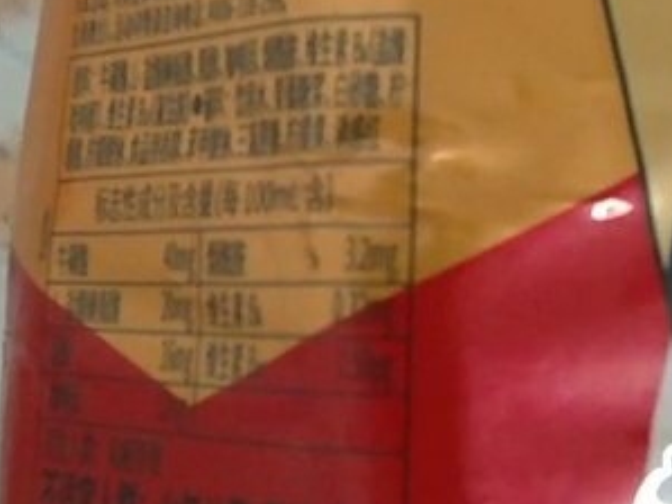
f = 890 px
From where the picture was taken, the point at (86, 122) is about 5.6 centimeters away.
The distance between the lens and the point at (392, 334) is 4.7 centimeters.
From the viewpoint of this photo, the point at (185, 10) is 5.3 centimeters away.
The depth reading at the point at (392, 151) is 4.8 centimeters.
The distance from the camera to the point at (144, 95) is 5.4 centimeters.
